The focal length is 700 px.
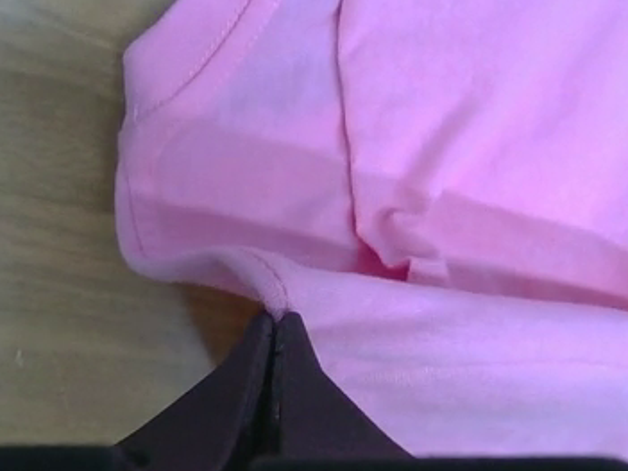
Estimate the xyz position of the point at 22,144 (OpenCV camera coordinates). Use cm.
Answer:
(-8.0, -2.5, 19.0)

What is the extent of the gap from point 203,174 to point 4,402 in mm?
90

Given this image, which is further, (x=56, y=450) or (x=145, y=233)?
(x=145, y=233)

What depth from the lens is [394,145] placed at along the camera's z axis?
0.222 meters

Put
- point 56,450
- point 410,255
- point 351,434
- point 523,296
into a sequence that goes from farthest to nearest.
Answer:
point 523,296 > point 410,255 > point 351,434 > point 56,450

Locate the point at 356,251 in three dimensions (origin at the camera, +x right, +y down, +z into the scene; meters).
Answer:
(0.014, 0.005, 0.228)

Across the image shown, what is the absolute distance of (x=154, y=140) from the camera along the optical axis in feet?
0.648

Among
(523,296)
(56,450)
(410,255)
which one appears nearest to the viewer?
(56,450)

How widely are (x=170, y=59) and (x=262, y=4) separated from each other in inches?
1.21

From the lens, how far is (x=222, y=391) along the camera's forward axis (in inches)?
3.84

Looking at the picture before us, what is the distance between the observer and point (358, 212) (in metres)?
0.223

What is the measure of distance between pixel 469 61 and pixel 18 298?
15.6 cm

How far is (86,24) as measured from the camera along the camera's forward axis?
187 mm

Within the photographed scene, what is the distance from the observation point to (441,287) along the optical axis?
0.240 meters

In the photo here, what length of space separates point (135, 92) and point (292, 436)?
0.446ft

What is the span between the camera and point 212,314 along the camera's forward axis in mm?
221

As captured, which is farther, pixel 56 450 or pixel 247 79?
pixel 247 79

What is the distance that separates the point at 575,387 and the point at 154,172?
170 mm

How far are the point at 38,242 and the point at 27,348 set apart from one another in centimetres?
3.3

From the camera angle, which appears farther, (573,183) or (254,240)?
(573,183)

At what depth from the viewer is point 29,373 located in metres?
0.207

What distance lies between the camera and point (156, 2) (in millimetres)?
192

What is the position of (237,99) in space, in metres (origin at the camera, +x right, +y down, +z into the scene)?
(-0.022, -0.040, 0.204)
